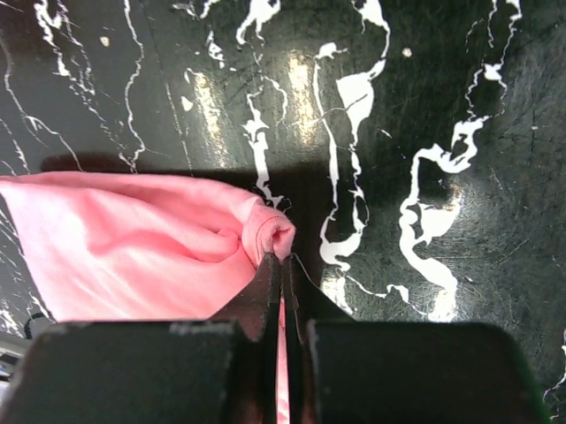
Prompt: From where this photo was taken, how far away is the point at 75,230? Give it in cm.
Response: About 20.4 cm.

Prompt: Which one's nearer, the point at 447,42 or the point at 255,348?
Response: The point at 255,348.

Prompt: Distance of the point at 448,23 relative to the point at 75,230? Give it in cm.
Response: About 21.3 cm.

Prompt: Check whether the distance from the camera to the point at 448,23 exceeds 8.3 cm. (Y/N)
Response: Y.

